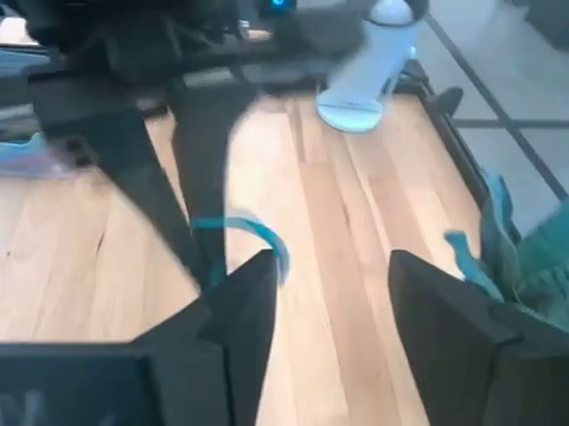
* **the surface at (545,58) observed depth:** 2621 mm
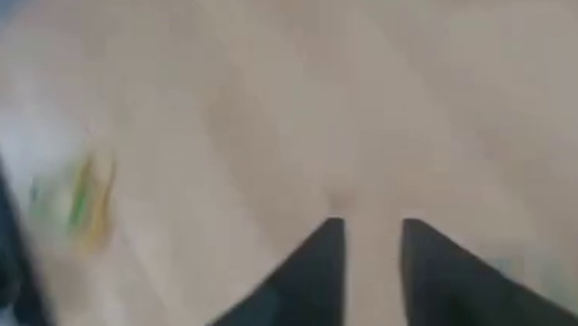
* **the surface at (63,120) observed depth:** 432 mm
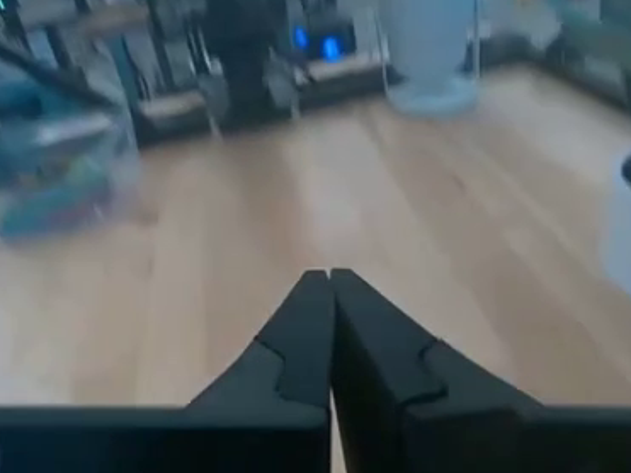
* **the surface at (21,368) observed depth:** 396 mm
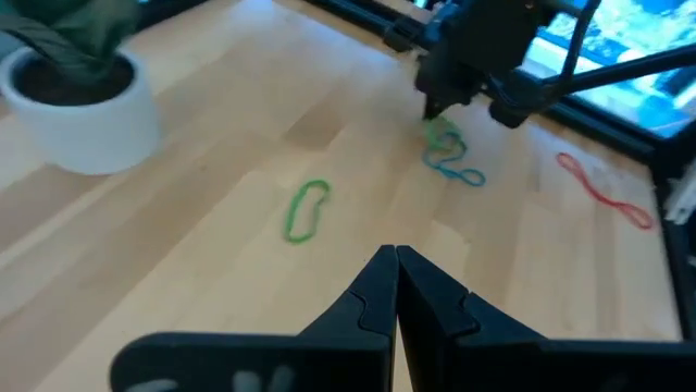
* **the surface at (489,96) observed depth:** 385 mm
